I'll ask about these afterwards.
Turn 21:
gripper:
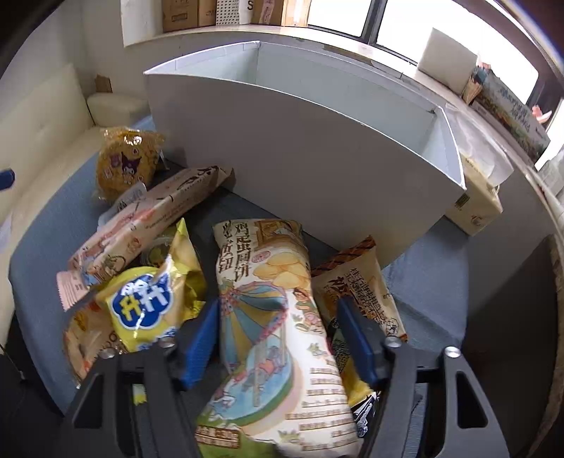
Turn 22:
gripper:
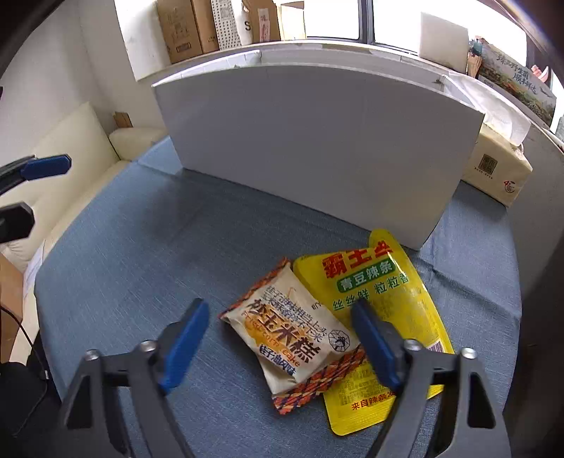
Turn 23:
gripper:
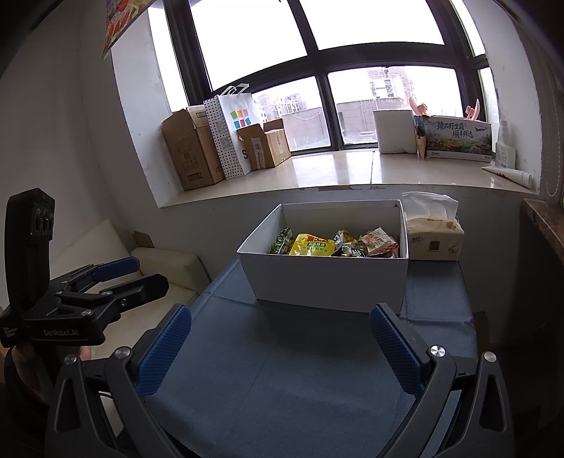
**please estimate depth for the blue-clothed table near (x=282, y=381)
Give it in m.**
0.276 m

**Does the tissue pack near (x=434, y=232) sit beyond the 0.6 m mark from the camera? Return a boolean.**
false

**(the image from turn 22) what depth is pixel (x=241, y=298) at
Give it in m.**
0.136 m

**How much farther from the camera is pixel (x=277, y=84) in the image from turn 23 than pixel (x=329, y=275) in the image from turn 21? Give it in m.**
0.757 m

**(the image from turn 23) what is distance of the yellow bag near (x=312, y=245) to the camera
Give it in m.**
0.421 m

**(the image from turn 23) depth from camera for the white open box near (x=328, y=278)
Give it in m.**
0.331 m

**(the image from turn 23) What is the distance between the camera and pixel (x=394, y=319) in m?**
0.089 m

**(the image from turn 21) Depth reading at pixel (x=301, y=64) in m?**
0.234 m

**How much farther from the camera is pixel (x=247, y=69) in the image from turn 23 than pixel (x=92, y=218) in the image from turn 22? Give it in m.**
0.690 m

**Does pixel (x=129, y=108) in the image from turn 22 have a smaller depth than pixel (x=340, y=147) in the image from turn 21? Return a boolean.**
false

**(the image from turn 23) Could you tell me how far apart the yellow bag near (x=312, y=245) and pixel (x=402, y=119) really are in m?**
0.652 m

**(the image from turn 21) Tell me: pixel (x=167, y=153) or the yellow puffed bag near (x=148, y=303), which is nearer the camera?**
the yellow puffed bag near (x=148, y=303)

